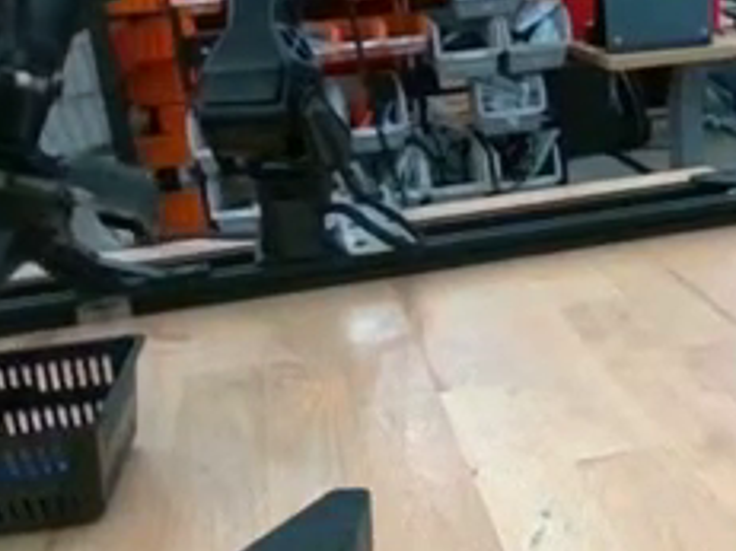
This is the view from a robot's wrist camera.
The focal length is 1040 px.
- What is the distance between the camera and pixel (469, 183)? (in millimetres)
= 2426
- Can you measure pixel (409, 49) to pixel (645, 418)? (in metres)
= 1.912
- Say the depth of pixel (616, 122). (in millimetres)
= 3373
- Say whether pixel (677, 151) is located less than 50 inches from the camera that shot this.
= nope
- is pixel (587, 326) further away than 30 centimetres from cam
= yep
